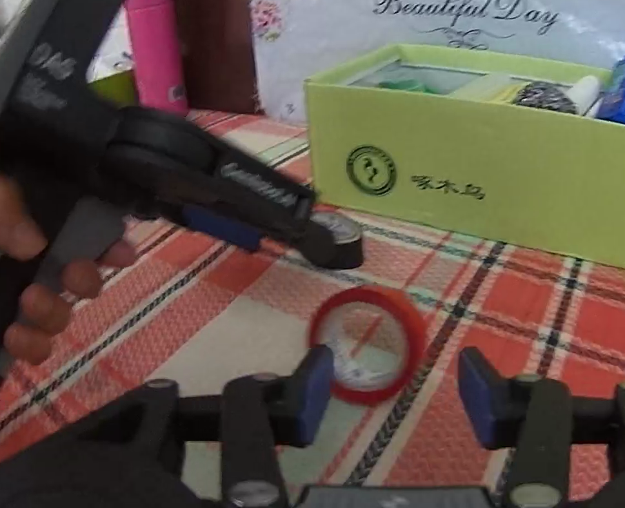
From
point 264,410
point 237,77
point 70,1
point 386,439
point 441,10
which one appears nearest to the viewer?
point 264,410

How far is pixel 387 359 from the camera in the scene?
0.212 meters

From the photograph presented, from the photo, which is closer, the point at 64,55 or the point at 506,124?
the point at 64,55

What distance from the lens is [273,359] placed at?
0.222 meters

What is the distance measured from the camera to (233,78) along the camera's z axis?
563 millimetres

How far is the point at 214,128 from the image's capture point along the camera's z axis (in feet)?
1.698

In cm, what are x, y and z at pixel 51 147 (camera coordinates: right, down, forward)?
(-8.6, -3.3, 13.7)

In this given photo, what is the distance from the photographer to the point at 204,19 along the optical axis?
1.792ft

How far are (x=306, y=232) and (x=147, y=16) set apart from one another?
476mm

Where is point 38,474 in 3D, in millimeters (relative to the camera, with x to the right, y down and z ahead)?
(-42, 32, 57)

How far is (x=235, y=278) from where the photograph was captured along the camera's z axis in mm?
279

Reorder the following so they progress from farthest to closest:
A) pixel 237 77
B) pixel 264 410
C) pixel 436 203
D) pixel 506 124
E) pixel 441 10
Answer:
pixel 237 77
pixel 441 10
pixel 436 203
pixel 506 124
pixel 264 410

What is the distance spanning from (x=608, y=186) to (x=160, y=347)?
0.828ft

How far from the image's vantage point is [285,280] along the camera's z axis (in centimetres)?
27.3

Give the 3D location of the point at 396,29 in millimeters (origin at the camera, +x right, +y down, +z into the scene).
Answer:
(74, -212, 414)

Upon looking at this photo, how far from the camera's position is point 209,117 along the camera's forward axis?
56.7 centimetres

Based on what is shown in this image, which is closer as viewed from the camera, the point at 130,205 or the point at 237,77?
the point at 130,205

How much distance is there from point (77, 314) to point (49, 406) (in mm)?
72

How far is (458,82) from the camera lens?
1.266ft

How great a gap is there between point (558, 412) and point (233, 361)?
17.1cm

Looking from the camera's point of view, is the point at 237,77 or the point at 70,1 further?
the point at 237,77

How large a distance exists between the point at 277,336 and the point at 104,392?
0.302ft

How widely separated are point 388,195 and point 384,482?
19.1cm
